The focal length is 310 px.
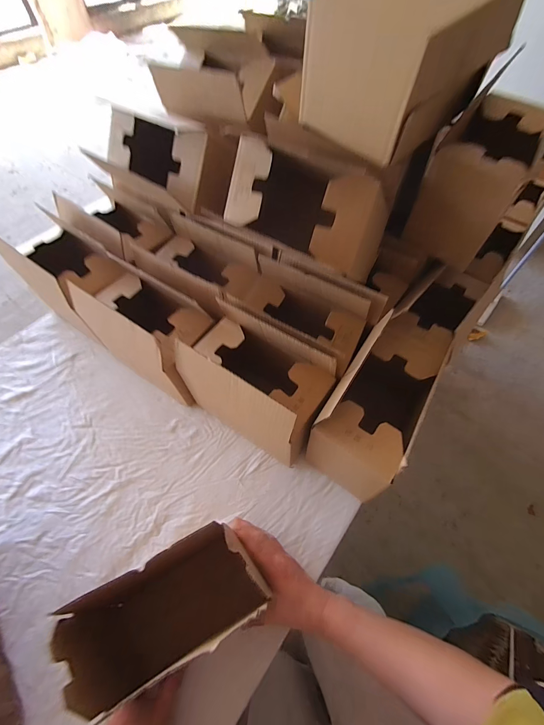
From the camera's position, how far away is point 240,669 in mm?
428

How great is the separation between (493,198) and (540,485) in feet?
4.410

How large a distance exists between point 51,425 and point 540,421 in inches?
68.84

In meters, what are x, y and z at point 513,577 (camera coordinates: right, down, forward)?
(0.800, 0.706, 1.019)

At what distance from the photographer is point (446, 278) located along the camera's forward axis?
60.8 centimetres

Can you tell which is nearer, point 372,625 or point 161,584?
point 372,625

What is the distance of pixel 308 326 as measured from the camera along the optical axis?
1.987 ft

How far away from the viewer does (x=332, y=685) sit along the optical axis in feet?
1.827

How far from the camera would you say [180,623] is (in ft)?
1.408

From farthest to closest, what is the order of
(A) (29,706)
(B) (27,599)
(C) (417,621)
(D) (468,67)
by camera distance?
1. (C) (417,621)
2. (B) (27,599)
3. (A) (29,706)
4. (D) (468,67)

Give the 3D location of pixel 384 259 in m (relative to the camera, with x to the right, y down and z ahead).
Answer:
(0.223, -0.205, 0.608)

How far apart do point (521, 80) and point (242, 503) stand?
1871 mm

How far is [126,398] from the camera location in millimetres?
671

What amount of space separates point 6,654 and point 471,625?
847 millimetres

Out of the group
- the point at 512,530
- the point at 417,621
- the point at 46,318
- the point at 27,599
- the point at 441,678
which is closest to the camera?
the point at 441,678

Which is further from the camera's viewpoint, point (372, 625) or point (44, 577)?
point (44, 577)

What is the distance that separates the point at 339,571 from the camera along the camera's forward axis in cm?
112.4

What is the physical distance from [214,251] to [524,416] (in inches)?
58.91

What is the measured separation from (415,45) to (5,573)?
89.8 cm

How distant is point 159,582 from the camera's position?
16.85 inches

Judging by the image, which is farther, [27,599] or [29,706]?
[27,599]

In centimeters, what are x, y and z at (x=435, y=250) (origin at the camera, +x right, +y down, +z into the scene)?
(30.0, -20.7, 56.1)

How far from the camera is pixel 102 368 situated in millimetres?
715
